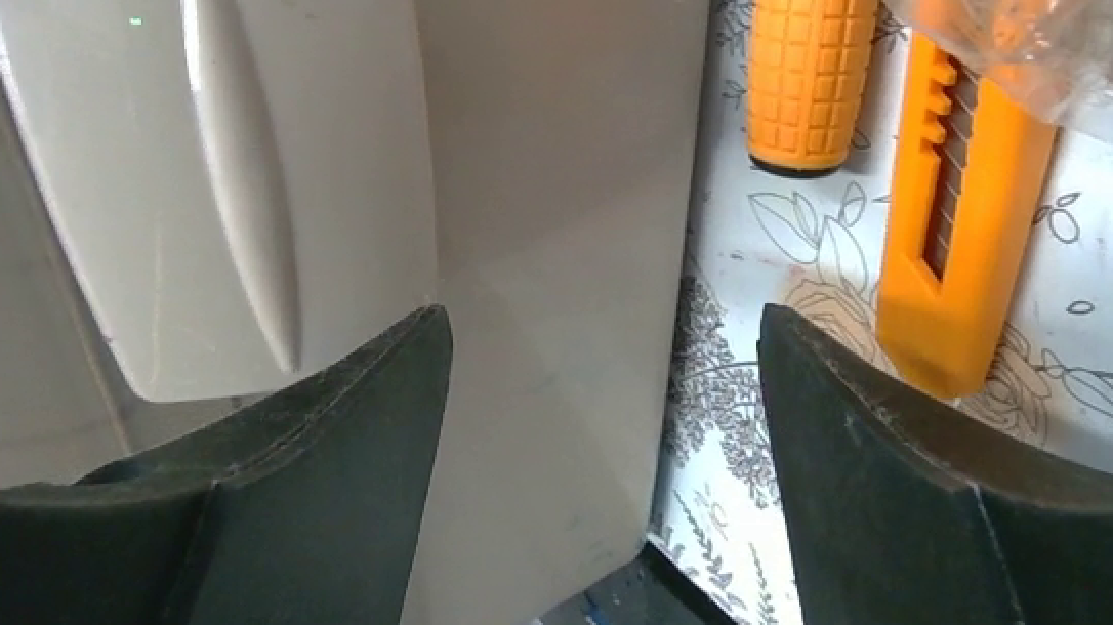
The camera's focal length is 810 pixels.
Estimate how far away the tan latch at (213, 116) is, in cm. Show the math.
Real size ≈ 5.7 cm
Opposite edges: (25, 146), (422, 84)
Size in pixels = √((422 - 25)² + (146 - 84)²) = 402 px
Depth = focal length × real size / size in pixels = 810 × 5.7 / 402 = 11.5 cm
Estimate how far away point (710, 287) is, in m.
0.23
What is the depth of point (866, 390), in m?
0.10
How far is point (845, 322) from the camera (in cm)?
17.9
